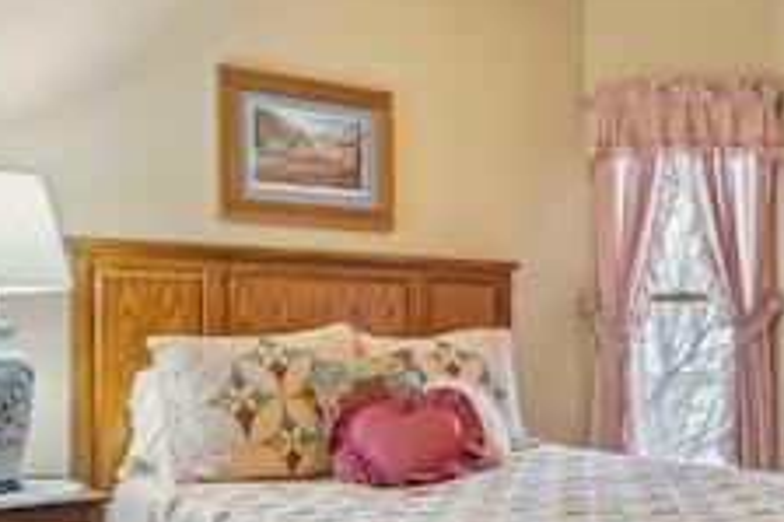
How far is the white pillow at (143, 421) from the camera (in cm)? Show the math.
Opposite edges: (148, 367), (148, 475)
Actual span ≈ 32.4 cm
Span in the image = 475 − 367 = 108 px
Focal length ≈ 1030 px
Distance from the camera = focal length × actual span ÷ span in the image = 1030 × 32.4 ÷ 108 = 309.0 cm
